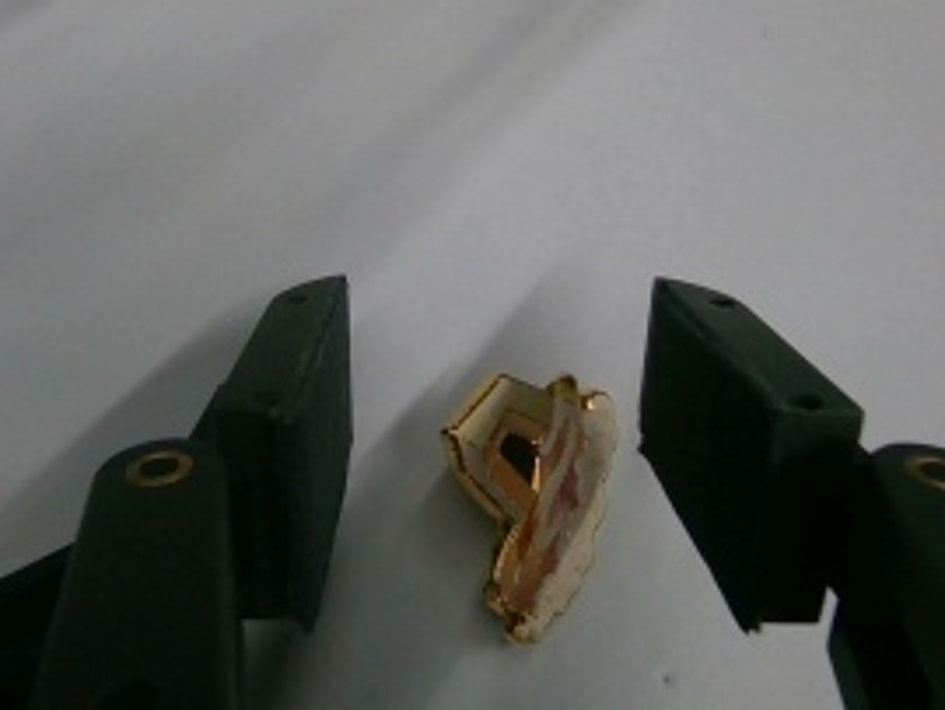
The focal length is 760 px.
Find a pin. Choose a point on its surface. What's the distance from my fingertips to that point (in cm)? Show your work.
Where the fingertips would meet: pixel (498, 340), depth ≈ 11.4 cm
Pin: pixel (530, 435), depth ≈ 11.1 cm
Ahead = object depth - fingertip depth = 11.1 - 11.4 = -0.3 cm
Right of the fingertips ≈ 0.4 cm
Down from the fingertips ≈ 1.4 cm
Total distance = sqrt(ahead^2 + right^2 + down^2) = sqrt((-0.3)^2 + 0.4^2 + 1.4^2) = 1.5 cm
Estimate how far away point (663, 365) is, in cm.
9.3
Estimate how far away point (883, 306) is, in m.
0.152
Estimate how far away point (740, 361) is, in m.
0.077
